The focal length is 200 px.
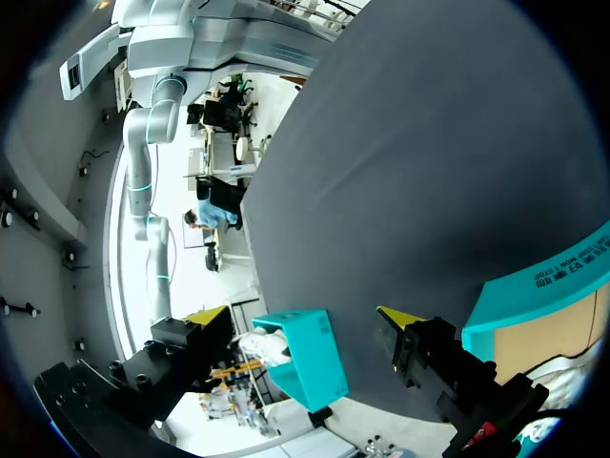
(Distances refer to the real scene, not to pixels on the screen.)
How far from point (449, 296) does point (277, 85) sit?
3126 mm

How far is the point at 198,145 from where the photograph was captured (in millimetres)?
3574

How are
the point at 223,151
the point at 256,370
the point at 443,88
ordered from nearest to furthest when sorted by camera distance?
the point at 443,88 → the point at 256,370 → the point at 223,151

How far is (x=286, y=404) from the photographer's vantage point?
6.776 ft

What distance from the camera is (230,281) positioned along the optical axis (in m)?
3.04

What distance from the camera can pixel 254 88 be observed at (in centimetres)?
319.4

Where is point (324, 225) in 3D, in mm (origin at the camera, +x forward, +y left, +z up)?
(520, -54, 21)

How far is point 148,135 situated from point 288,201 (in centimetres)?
52.1

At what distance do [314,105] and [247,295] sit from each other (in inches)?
122.24

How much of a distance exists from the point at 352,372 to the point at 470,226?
1.581ft

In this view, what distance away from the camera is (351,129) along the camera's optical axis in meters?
0.40

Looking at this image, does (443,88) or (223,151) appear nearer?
(443,88)

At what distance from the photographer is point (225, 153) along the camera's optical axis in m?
3.86

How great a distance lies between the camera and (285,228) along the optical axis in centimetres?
71.0

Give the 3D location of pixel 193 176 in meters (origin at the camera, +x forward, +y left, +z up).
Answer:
(3.053, 1.934, 1.011)

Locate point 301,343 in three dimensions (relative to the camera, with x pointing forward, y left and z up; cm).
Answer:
(47.2, 0.5, -28.8)

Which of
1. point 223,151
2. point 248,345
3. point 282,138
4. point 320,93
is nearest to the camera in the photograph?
point 320,93

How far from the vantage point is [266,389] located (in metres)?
2.64

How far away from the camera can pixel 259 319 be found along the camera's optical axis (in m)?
0.69

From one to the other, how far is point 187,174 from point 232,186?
1695mm

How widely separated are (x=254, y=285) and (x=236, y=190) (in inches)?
64.30

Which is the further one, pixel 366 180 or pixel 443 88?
pixel 366 180

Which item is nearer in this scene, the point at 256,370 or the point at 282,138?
the point at 282,138
